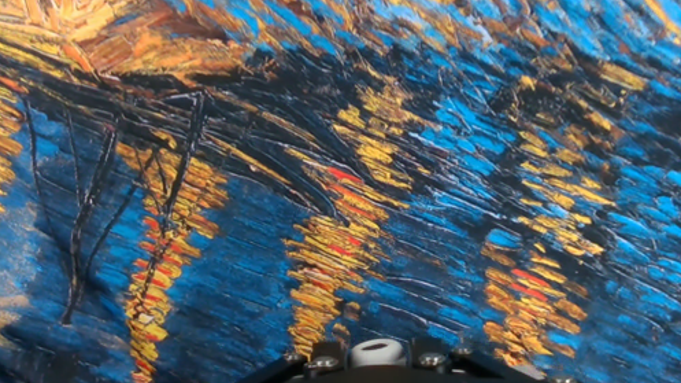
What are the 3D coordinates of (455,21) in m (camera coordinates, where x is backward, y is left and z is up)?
(-0.440, -0.083, 0.122)

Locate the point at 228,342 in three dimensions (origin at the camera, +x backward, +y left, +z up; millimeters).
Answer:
(-452, 80, -108)

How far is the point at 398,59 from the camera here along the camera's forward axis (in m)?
0.443

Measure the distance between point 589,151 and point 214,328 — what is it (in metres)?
0.298

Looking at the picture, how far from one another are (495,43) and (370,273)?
0.619 ft

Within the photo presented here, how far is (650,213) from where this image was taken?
434 millimetres

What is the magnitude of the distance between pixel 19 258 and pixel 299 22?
26.0cm

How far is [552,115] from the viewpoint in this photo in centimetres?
43.7

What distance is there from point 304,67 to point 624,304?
28.6 centimetres

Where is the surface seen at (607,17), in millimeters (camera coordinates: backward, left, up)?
(-433, -191, 125)

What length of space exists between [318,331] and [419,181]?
13.1 centimetres

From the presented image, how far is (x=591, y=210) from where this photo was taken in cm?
43.6

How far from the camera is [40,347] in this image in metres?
0.455

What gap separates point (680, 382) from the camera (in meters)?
0.430

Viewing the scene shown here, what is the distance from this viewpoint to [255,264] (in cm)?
45.1

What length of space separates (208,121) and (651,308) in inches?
13.58

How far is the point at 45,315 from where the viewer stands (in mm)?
456

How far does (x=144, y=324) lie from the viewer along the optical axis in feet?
1.480
